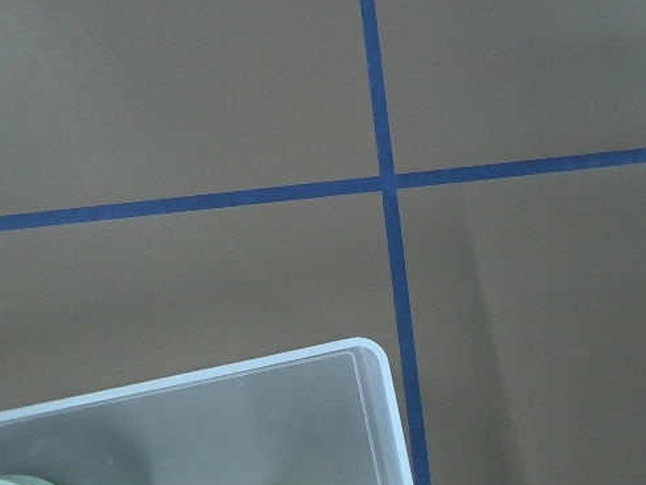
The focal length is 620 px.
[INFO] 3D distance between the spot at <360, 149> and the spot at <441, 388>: 16 centimeters.
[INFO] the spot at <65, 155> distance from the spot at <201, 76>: 11 centimeters.
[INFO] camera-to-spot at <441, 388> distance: 40 centimeters.
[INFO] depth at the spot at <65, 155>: 42 centimeters.
